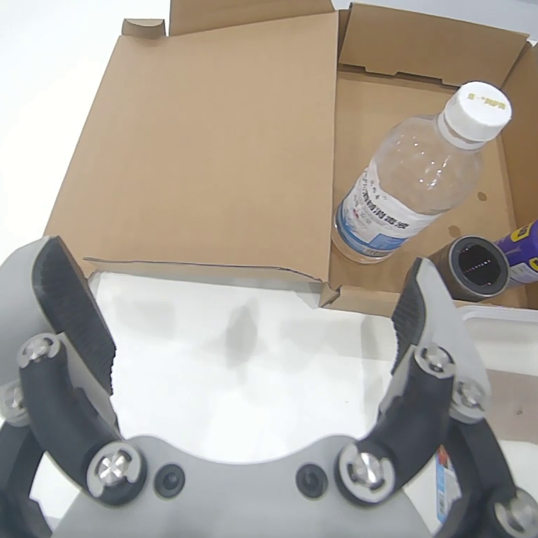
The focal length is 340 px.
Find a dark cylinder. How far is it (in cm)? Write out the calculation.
Position in the image: (471, 266)
Opposite edges: (456, 238), (490, 297)
Apparent size = √((490 - 456)² + (297 - 238)²) = 68 px
Real size ≈ 4.9 cm
Distance from the camera = focal length · real size / apparent size = 340 · 4.9 / 68 = 24.5 cm
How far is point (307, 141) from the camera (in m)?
0.31
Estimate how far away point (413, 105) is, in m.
0.40
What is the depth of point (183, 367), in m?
0.29
